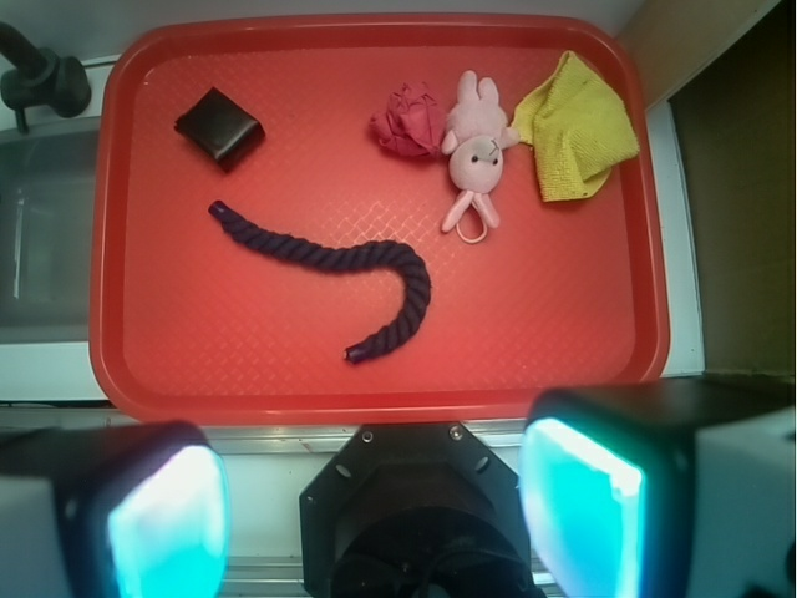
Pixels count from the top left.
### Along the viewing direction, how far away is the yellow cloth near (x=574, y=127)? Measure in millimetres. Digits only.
276

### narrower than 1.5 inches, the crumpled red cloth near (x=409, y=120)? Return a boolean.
false

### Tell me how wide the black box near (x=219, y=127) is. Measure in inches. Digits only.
1.9

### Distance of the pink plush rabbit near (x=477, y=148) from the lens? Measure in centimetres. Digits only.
27.3

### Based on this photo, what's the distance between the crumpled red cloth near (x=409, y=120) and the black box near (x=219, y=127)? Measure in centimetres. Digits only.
13.2

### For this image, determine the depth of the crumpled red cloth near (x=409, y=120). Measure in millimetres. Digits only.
270

